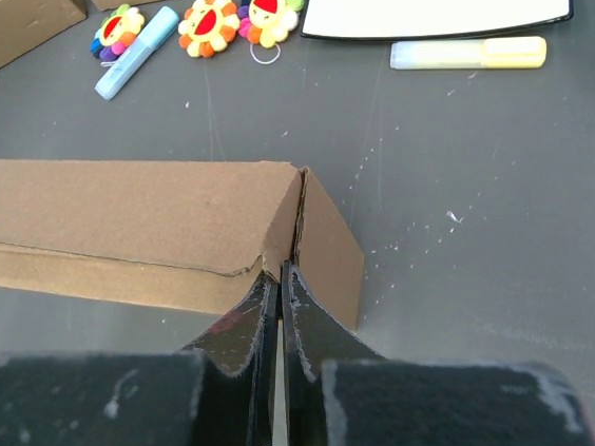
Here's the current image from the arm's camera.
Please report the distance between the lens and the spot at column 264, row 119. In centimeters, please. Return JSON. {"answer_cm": 38.2}
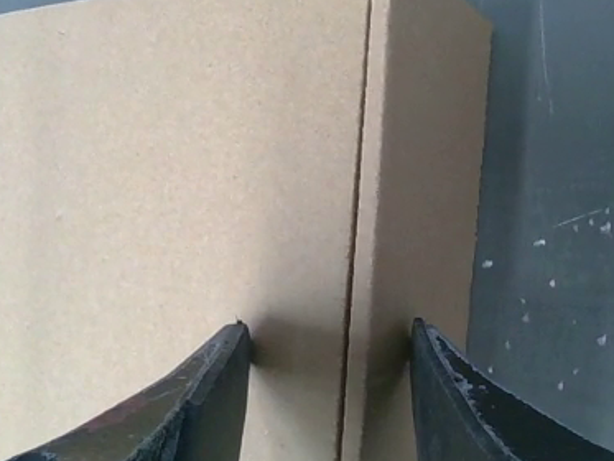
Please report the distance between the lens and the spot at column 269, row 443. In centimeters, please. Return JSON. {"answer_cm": 14.5}
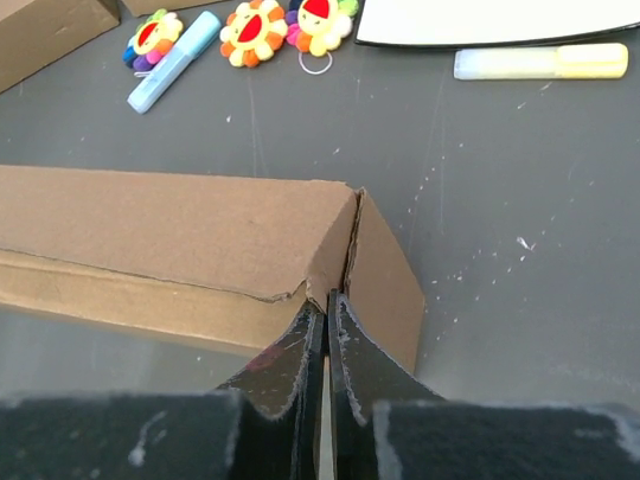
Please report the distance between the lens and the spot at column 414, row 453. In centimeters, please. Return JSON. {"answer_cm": 3.1}
